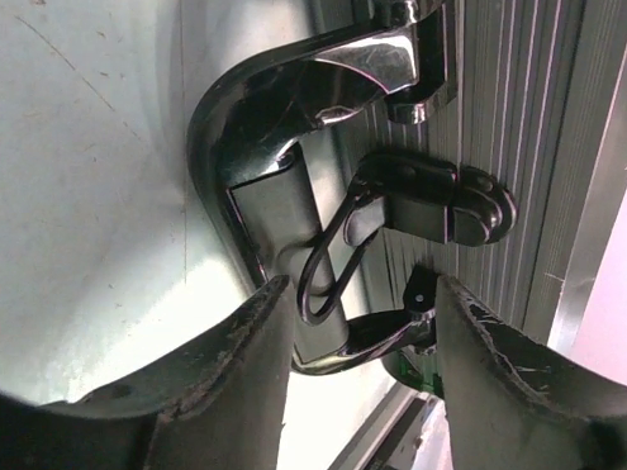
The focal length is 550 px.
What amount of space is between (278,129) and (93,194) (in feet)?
0.134

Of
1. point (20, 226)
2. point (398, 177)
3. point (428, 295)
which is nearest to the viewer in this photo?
point (20, 226)

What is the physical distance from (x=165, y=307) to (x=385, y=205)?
0.243ft

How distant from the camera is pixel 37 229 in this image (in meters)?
0.107

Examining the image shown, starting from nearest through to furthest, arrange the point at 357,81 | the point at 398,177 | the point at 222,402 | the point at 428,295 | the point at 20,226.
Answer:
the point at 222,402 → the point at 20,226 → the point at 357,81 → the point at 398,177 → the point at 428,295

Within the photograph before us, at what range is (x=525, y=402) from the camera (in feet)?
0.209

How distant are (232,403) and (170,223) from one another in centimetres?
7.1

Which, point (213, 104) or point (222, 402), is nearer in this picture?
point (222, 402)

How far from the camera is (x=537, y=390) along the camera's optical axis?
0.071 metres

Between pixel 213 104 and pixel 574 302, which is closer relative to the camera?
pixel 213 104

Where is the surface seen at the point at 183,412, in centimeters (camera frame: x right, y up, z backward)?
(-1.4, -2.0, -6.3)

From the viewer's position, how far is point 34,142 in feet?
0.333

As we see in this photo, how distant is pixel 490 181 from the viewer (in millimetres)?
158

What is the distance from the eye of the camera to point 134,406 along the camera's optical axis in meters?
0.068

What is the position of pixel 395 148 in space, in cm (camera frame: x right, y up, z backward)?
(2.6, 2.7, -16.9)

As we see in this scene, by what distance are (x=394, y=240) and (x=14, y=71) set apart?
0.142 m

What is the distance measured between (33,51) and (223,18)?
0.049m

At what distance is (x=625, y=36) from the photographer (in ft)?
0.357

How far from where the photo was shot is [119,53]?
0.364 ft

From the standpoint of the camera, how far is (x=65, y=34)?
10.0 cm

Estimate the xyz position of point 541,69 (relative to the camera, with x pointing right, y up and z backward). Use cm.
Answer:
(5.5, 4.0, -12.5)

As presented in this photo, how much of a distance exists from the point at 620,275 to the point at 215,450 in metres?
0.558

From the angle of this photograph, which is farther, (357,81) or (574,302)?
(574,302)
